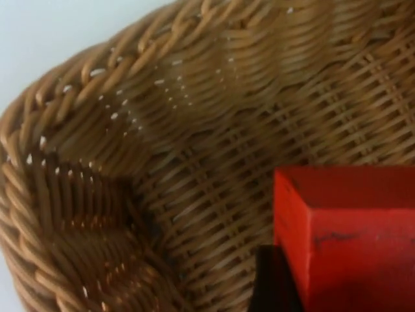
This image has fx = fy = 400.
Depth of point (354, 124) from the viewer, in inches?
Approximately 7.2 inches.
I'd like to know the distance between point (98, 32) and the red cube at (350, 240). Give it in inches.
Approximately 6.3 inches.
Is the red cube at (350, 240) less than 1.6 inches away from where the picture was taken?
Nope.
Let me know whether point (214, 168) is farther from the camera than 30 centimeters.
Nope.
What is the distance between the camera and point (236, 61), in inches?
Approximately 6.0 inches.
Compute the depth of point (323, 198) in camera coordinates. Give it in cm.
Approximately 8.8 centimeters.
